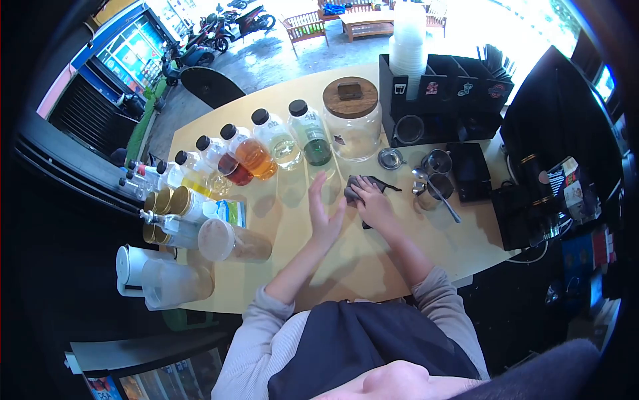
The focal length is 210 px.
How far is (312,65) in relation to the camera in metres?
2.566

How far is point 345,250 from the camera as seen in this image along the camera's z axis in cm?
52.8

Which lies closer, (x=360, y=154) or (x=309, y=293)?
(x=309, y=293)

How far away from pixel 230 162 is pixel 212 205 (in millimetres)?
148

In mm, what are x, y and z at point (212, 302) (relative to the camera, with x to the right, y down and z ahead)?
(-365, 315, 548)

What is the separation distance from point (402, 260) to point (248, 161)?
0.493 meters

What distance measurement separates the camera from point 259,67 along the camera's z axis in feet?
9.419

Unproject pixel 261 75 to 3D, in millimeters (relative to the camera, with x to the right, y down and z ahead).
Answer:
(-1020, -2153, 2768)

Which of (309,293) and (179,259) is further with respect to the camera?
(179,259)

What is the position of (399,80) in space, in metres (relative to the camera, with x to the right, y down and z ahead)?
(0.171, -0.284, 0.375)

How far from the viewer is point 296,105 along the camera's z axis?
39.9cm

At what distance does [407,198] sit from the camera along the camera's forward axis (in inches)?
21.03

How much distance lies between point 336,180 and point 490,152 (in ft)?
1.759

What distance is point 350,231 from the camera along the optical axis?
1.763ft

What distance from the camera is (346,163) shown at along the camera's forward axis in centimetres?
58.5

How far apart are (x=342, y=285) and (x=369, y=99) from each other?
451 millimetres

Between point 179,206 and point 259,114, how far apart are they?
33.5 centimetres

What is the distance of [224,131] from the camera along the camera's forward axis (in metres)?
0.421

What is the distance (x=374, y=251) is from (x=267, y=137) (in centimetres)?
42.2

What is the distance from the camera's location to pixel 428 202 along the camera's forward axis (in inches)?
19.25
